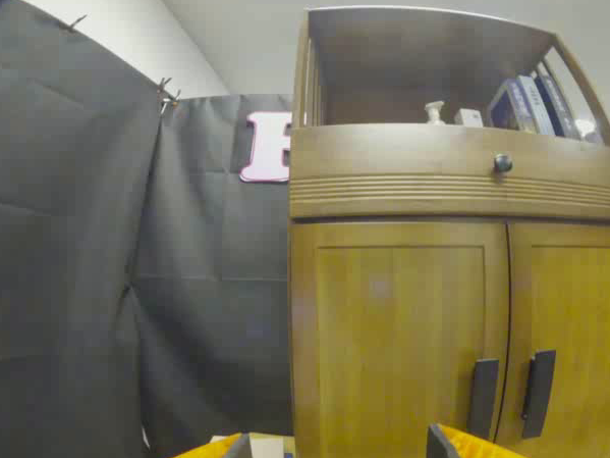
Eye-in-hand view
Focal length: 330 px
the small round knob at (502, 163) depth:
32 centimetres
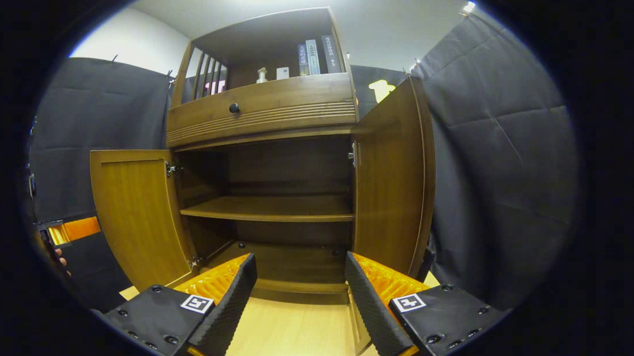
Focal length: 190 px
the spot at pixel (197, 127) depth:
42 centimetres
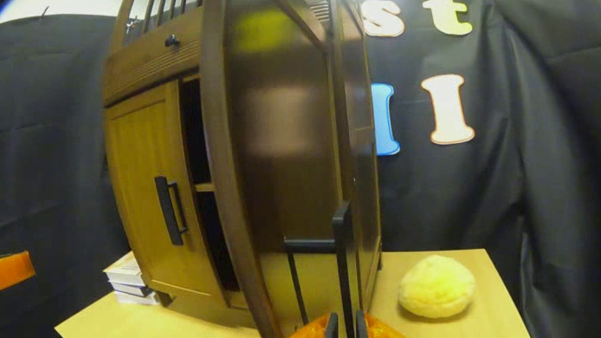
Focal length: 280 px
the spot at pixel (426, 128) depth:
95 centimetres
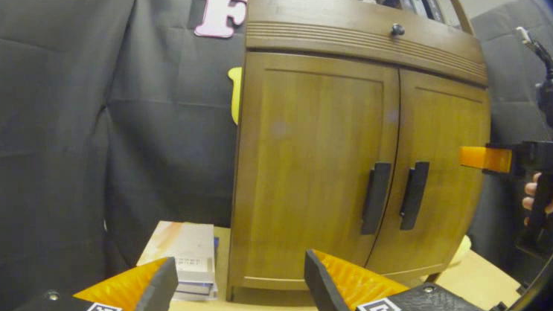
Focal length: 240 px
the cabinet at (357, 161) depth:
39 centimetres
